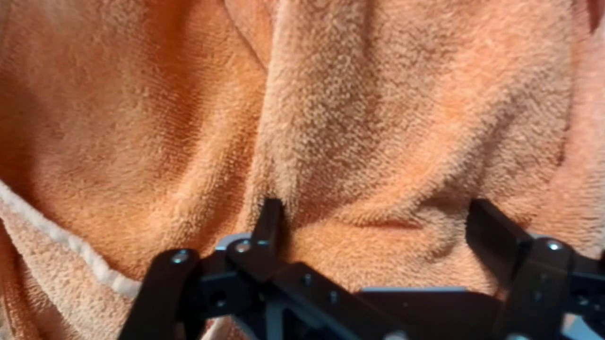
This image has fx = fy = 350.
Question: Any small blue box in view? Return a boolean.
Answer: false

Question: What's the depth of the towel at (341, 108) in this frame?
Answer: Approximately 14.3 cm.

